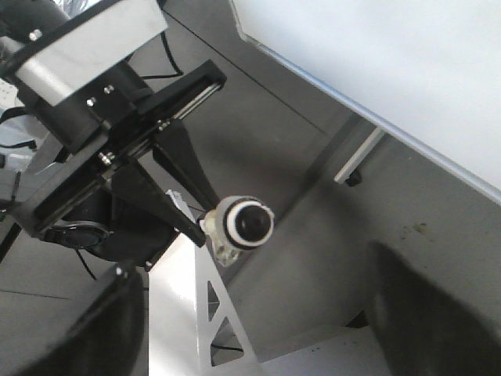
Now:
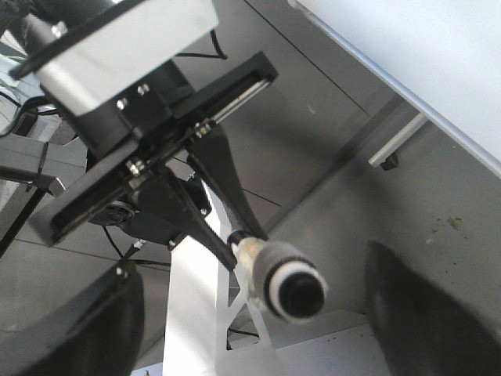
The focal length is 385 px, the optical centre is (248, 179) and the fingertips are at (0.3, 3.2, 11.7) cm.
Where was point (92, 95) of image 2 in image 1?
[66, 85]
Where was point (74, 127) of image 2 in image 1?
[49, 127]
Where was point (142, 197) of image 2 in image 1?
[113, 180]
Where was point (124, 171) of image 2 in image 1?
[97, 164]
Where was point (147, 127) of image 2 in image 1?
[115, 120]
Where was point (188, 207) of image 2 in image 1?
[157, 191]
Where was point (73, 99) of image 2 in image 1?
[50, 89]
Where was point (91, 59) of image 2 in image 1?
[65, 54]
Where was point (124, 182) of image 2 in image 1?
[97, 176]
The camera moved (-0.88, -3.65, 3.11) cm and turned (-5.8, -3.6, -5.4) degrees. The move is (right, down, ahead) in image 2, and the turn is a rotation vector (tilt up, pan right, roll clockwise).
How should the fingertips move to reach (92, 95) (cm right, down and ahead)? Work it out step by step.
Same point in image 1: (66, 85)
Lens distortion: small
With the camera's turn undone = (66, 85) rotated by (5.8, 3.6, 5.4) degrees = (101, 30)
Shift in y = 30 - 95 = -65 px
Pixels from centre = 30 - 179 = -149 px
Depth = (focal length * move down - pixels from centre * move ahead) / shift = (385 * (-3.65) - (-149) * 3.11) / (-65) = (-1405.25 - (-463.39)) / (-65) = -941.86 / (-65) = 14.5 cm
Right of the camera = (x - centre x) * depth / focal length = (92 - 248) * 14.5 / 385 = -5.9 cm
Down from the camera = (y - centre y) * depth / focal length = (95 - 179) * 14.5 / 385 = -3.2 cm
From the fingertips = (right, down, depth) - fingertips = (-5.9, -3.2, 14.5) - (0.3, 3.2, 11.7) = (-6.2, -6.4, 2.8) cm
Between the fingers? no
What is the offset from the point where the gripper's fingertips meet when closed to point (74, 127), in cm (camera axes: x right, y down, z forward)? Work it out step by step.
Same point in image 1: (49, 127)
Lens distortion: small
With the camera's turn undone = (49, 127) rotated by (5.8, 3.6, 5.4) degrees = (82, 71)
Shift in y = 71 - 127 = -56 px
Pixels from centre = 71 - 179 = -108 px
Depth = (focal length * move down - pixels from centre * move ahead) / shift = (385 * (-3.65) - (-108) * 3.11) / (-56) = (-1405.25 - (-335.88)) / (-56) = -1069.37 / (-56) = 19.1 cm
Right of the camera ≈ -8.5 cm
Down from the camera ≈ -2.5 cm
From the fingertips = (right, down, depth) - fingertips = (-8.5, -2.5, 19.1) - (0.3, 3.2, 11.7) = (-8.8, -5.7, 7.4) cm
Between the fingers? no
